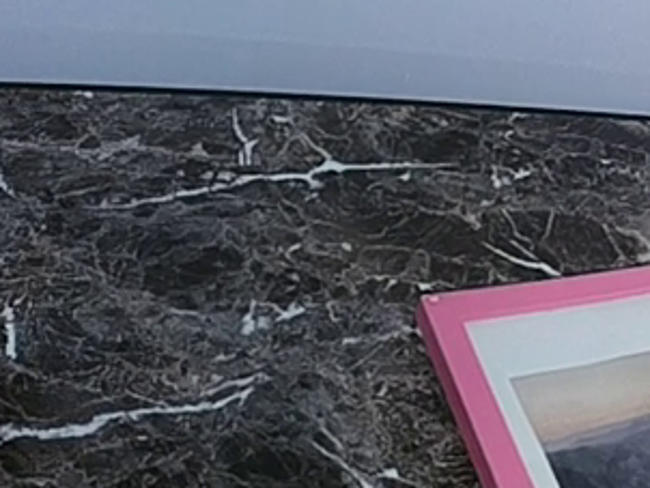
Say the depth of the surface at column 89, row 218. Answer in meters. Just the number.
0.498

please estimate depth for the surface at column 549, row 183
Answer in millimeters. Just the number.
599

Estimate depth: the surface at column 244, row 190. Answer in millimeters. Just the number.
543

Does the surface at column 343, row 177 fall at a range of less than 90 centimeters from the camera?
Yes.

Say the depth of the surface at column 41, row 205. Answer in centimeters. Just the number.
49.9

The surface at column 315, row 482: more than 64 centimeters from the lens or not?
No.

